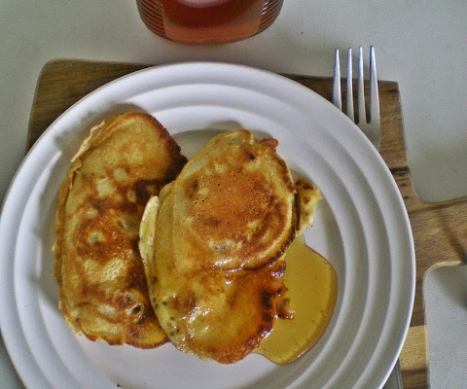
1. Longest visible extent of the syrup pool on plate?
about 6.4 centimetres
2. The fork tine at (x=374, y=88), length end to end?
about 4.3 centimetres
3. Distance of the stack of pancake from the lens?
about 35.2 centimetres
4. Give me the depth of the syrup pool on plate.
about 37.9 centimetres
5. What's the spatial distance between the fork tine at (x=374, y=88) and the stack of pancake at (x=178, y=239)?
about 14.2 centimetres
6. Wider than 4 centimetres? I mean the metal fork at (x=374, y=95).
no
